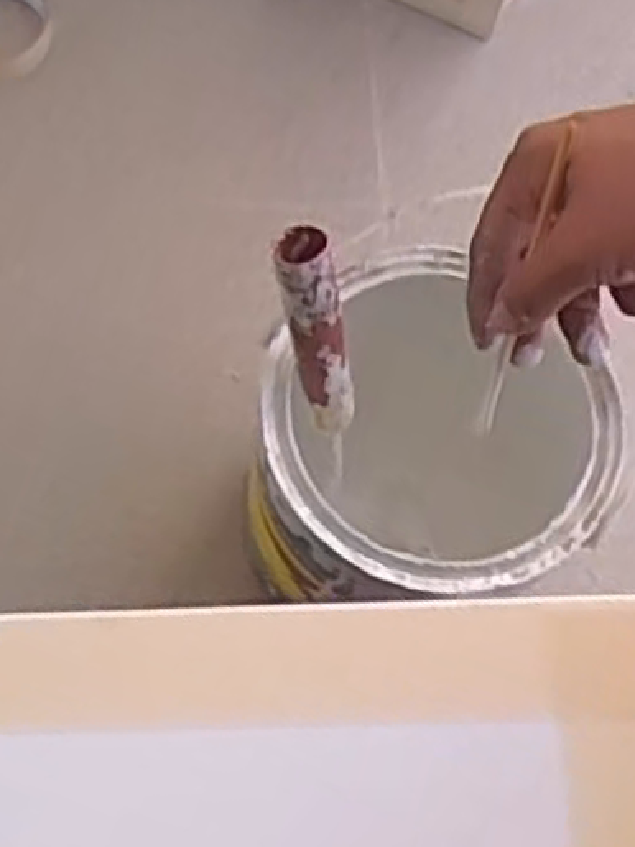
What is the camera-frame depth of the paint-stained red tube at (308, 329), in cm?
54.0
